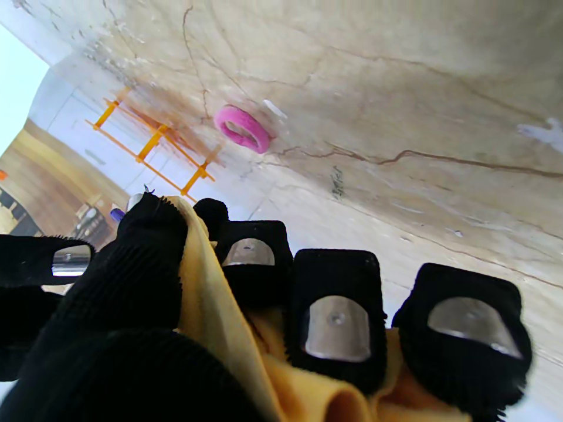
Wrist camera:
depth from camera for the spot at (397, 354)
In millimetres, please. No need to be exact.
The range from the camera to the spot at (397, 354) is 70 millimetres.
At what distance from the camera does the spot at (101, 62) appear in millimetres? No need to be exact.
In this image, the depth of the spot at (101, 62) is roughly 305 millimetres.
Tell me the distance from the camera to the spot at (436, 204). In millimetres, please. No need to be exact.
The range from the camera to the spot at (436, 204) is 126 millimetres.
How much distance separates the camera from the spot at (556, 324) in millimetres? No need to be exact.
The spot at (556, 324) has a depth from the camera of 150 millimetres.
